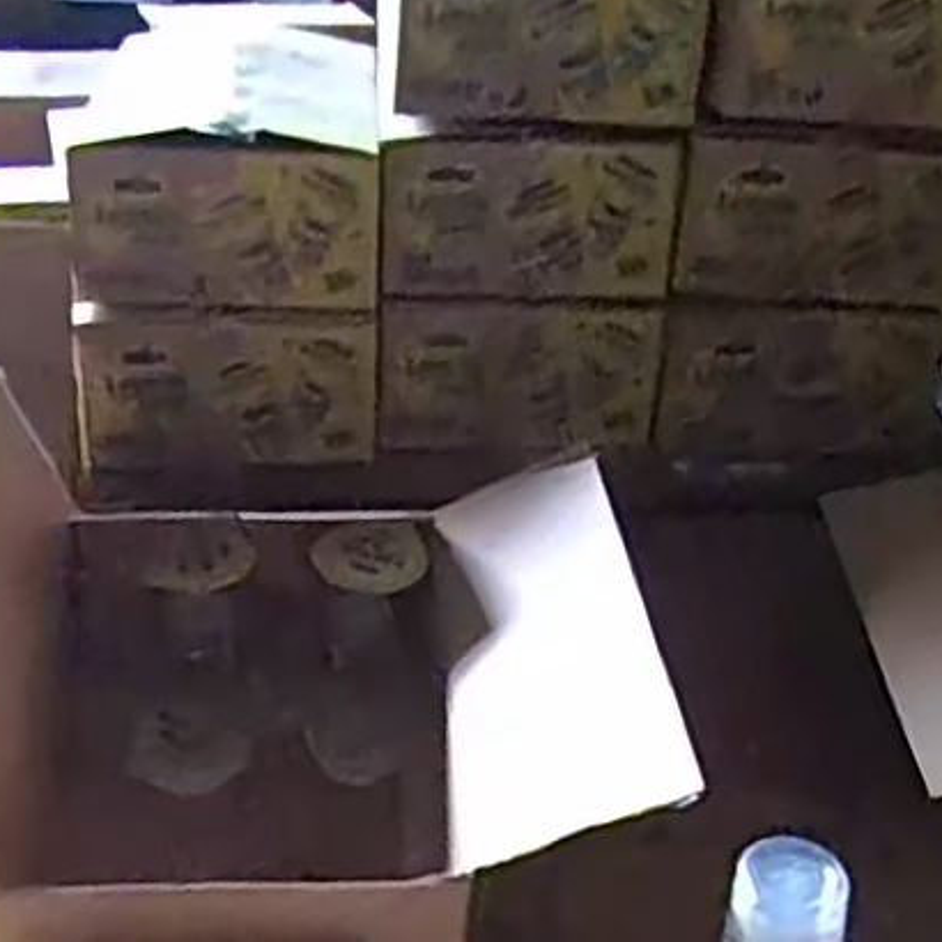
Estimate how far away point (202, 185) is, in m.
1.129
